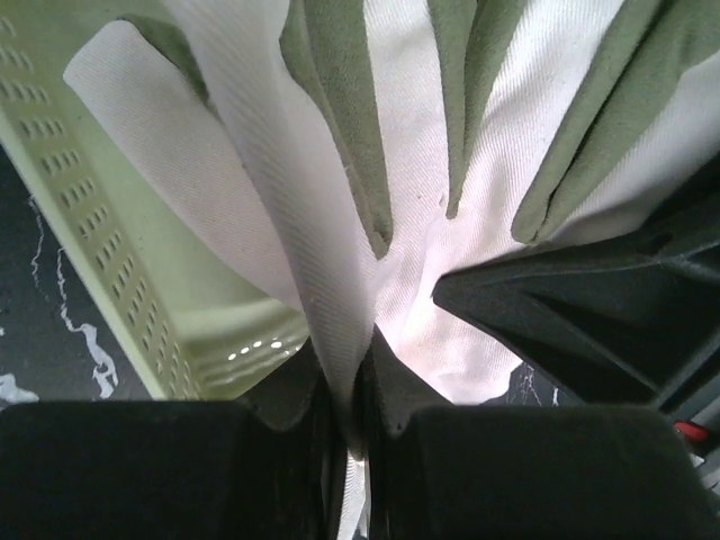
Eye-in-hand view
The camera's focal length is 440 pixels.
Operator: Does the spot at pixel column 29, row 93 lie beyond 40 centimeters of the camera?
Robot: No
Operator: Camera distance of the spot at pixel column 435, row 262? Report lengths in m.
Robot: 0.16 meters
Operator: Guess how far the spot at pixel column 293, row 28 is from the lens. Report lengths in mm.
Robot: 97 millimeters
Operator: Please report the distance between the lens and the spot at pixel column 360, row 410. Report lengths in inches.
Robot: 4 inches
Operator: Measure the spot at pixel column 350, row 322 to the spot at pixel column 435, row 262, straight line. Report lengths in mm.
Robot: 56 millimeters
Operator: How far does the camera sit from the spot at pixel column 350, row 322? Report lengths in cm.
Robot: 11 centimeters
